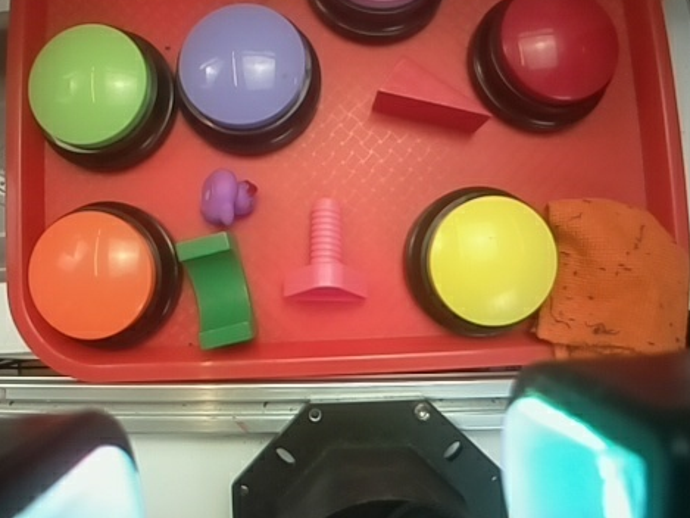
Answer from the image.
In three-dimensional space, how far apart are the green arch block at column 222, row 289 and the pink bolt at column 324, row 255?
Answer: 0.061m
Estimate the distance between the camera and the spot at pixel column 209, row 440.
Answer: 0.280m
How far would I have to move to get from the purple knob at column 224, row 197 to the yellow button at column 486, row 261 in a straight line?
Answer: 0.148m
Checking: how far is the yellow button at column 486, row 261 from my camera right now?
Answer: 0.264m
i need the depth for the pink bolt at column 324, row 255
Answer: 0.276m
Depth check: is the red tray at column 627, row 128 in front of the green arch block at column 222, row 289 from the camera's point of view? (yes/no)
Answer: No
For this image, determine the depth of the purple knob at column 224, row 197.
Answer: 0.271m
